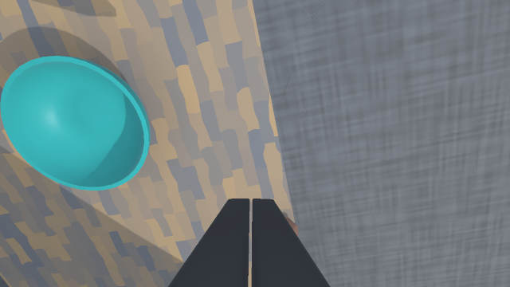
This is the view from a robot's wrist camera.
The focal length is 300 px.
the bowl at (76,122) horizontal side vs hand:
left
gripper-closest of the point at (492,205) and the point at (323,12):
point at (323,12)
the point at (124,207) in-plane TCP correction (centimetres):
left by 11.0, down by 10.0
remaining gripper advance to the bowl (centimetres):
12.2
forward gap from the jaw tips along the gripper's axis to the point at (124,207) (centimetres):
12.5
